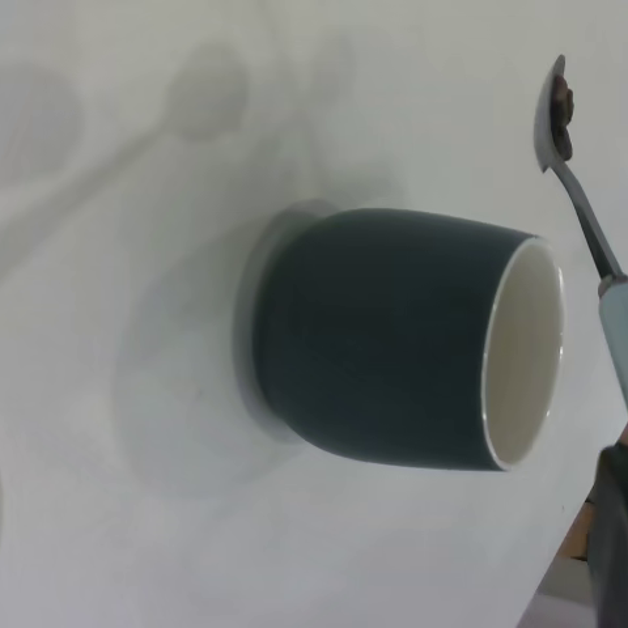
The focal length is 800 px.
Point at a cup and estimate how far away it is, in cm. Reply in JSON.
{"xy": [407, 343], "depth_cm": 25.1}
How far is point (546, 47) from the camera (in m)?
0.541
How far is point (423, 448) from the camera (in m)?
0.265
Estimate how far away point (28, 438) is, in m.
0.217
